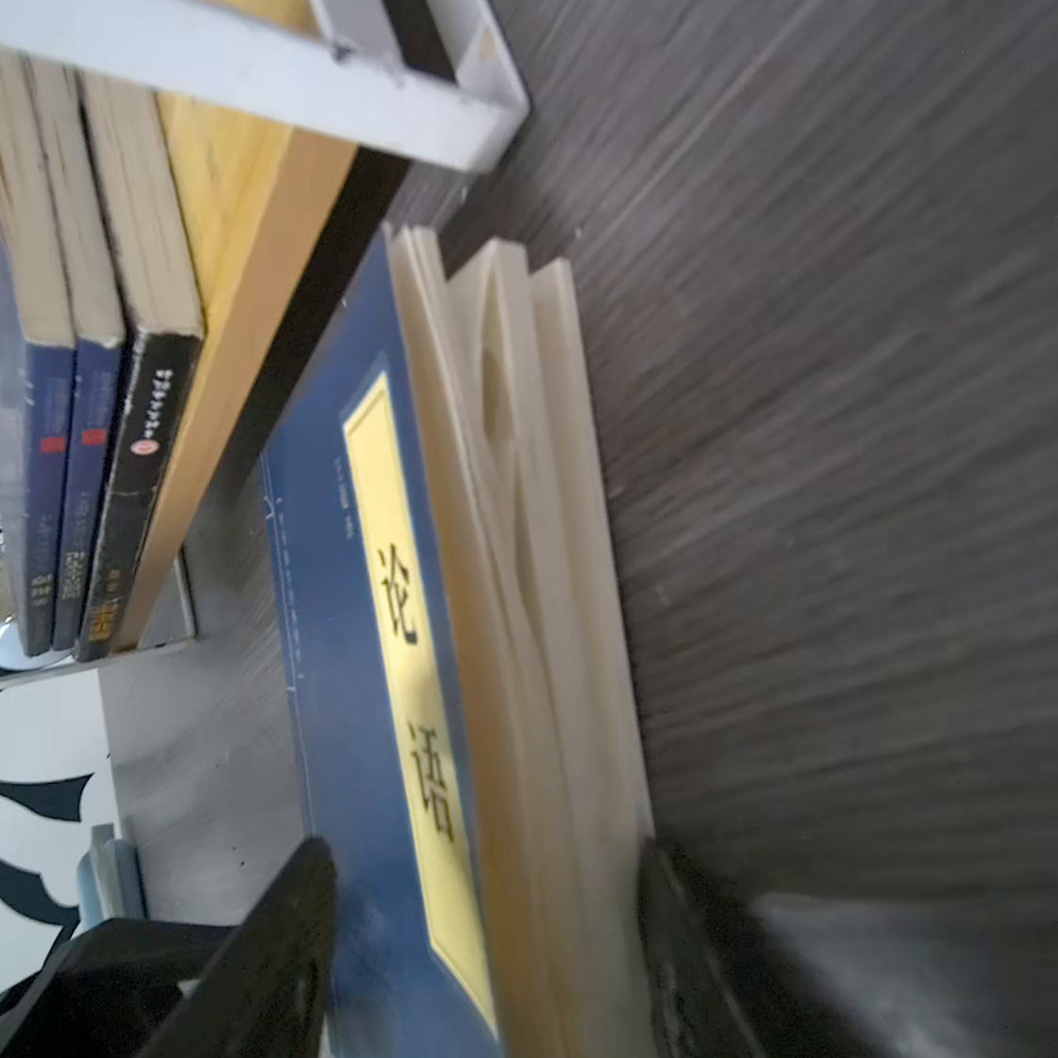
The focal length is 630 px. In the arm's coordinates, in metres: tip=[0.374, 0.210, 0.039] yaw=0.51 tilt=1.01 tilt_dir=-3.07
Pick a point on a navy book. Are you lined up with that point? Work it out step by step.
Navy book: pixel (354, 542)
Where the gripper would land, going straight down: (479, 873)
Error right in the image ≈ -0.041 m
Error up in the image ≈ 0.041 m
Image right, in the arm's axes = (cos(yaw), sin(yaw)) = (cos(0.51), sin(0.51)) = (0.873, 0.488)
Image up, in the arm's axes = (-sin(yaw), cos(yaw)) = (-0.488, 0.873)
Move = error right × image right + error up × image up = -0.041 × (0.873, 0.488) + 0.041 × (-0.488, 0.873) = (-0.056, 0.016) m
Goal = tip + move = (0.374, 0.210) + (-0.056, 0.016) = (0.318, 0.226) m
Length of the move = √((-0.056)² + 0.016²) = 0.058 m
Lined up (within 0.02 m)? 0.058 ≥ 0.02, so no
